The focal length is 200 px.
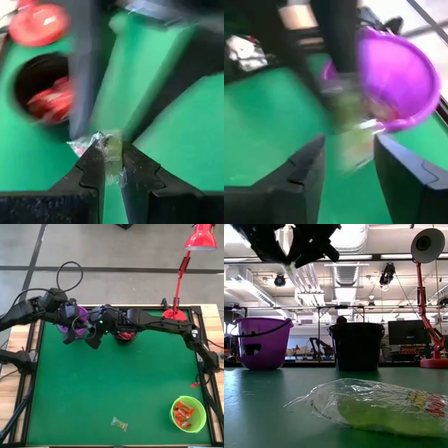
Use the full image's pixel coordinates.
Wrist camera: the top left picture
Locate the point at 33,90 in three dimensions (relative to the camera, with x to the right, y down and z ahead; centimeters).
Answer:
(-15.3, -4.2, 38.0)

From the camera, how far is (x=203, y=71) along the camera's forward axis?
91mm

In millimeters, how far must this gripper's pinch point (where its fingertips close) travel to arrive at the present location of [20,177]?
308

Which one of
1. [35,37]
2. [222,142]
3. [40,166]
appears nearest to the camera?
[40,166]

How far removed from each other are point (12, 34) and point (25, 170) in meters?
0.374

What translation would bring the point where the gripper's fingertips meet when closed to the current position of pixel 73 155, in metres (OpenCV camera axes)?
(-0.073, 0.063, 0.269)

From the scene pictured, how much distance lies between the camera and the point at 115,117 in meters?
0.430

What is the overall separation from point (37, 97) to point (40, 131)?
73mm

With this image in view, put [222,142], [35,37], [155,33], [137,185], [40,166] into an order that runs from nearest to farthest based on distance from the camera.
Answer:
[137,185] → [40,166] → [222,142] → [35,37] → [155,33]

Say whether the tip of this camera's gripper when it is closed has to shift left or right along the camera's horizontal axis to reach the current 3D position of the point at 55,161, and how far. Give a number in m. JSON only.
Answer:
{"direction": "left", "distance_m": 0.106}

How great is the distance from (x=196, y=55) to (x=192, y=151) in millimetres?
350

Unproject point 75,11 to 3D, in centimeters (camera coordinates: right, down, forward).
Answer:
(-1.7, -4.6, 9.1)

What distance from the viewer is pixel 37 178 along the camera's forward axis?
351 mm

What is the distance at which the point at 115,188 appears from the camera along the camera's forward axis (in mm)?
355

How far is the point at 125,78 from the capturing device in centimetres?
48.6

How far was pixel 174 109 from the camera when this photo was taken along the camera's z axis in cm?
45.0

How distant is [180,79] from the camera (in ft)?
0.310

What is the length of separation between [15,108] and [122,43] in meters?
0.355

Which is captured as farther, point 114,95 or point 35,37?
point 35,37

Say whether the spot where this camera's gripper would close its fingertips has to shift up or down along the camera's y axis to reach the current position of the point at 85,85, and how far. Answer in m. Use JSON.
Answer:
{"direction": "up", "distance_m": 0.034}

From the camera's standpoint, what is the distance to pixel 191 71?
3.63 inches

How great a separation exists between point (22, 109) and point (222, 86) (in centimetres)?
44.7

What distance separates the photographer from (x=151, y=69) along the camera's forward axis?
1.662 feet

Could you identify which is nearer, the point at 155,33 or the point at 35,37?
the point at 35,37

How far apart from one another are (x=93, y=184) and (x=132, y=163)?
22 millimetres

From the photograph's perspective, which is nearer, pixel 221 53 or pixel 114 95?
pixel 221 53

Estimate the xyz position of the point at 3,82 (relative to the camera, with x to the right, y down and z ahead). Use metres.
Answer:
(-0.257, -0.070, 0.454)
